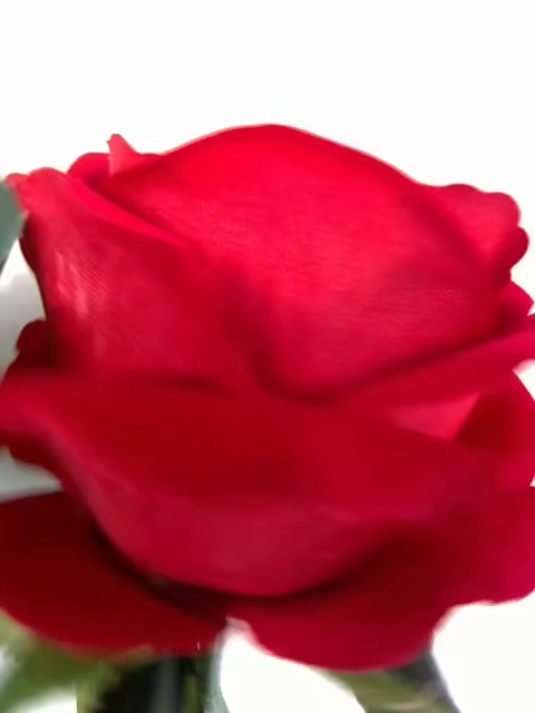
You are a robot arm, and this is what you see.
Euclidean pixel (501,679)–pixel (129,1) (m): 0.215
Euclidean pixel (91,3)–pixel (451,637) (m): 0.194
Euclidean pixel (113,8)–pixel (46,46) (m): 0.016
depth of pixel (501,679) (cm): 14.4
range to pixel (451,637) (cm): 13.9
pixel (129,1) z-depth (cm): 8.8
